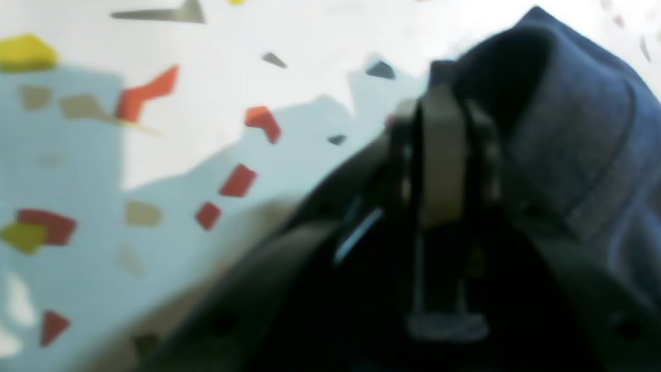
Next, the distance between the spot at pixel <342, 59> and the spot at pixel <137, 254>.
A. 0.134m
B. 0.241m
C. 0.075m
C
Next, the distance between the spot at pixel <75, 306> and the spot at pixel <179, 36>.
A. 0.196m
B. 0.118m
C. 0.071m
C
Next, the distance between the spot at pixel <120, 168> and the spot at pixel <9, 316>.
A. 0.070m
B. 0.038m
B
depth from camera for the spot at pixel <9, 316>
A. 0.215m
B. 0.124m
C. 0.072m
B
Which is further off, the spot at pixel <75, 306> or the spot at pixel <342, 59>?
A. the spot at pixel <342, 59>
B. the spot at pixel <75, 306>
A
